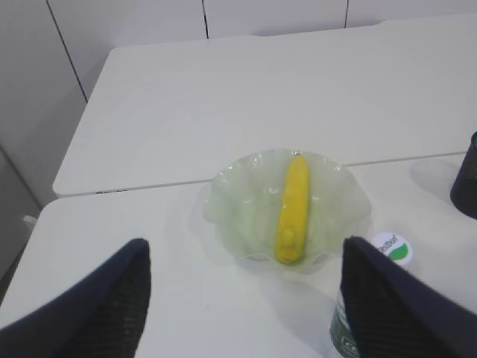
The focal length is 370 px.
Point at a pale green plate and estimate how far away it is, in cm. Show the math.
Pixel: (244, 201)
Edge pixels: (210, 191), (367, 225)
Apparent span = √((367 - 210)² + (225 - 191)²) = 161 px
Real span ≈ 22.6 cm
Distance = focal length × real span / apparent span = 370 × 22.6 / 161 = 51.9 cm
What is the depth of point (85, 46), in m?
1.03
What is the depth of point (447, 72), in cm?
81.8
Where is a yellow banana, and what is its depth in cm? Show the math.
Pixel: (294, 212)
Edge pixels: (281, 207), (307, 211)
Apparent span = √((307 - 281)² + (211 - 207)²) = 26 px
Real span ≈ 3.6 cm
Distance = focal length × real span / apparent span = 370 × 3.6 / 26 = 51.2 cm
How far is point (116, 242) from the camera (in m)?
0.53
